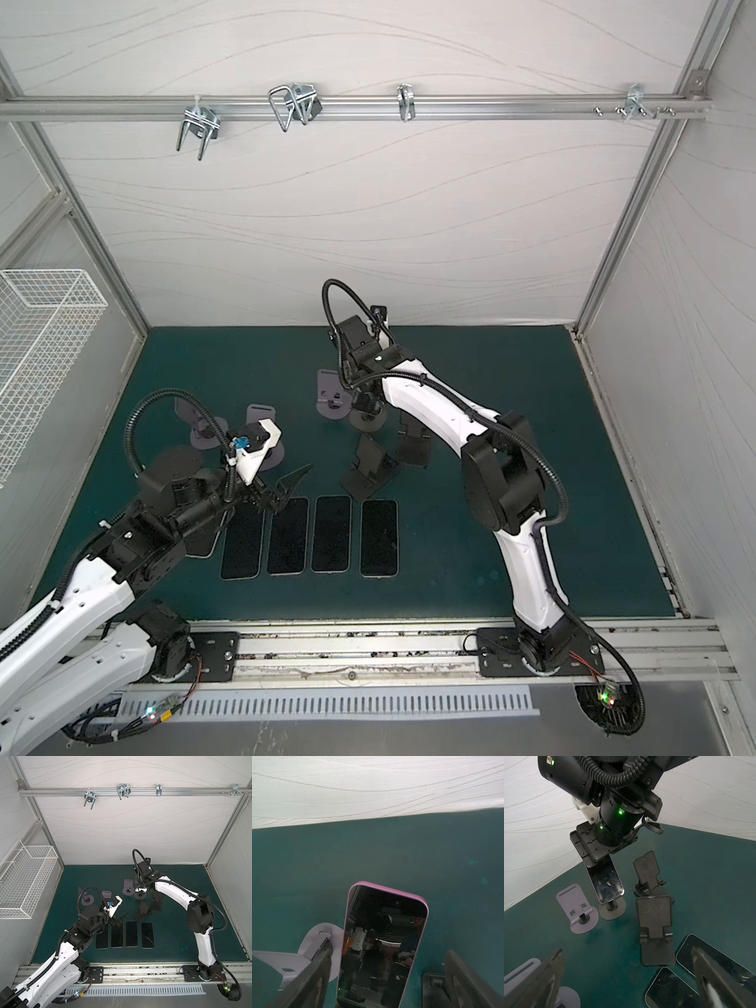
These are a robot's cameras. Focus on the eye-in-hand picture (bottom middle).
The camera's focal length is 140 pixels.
What's the approach-axis offset to the phone at (382,941) from the fingertips? Round it.
Answer: 3 cm
Follow the gripper's pointing line: does it get within 0.85 cm of the phone at (382,941)? (Y/N)
Answer: N
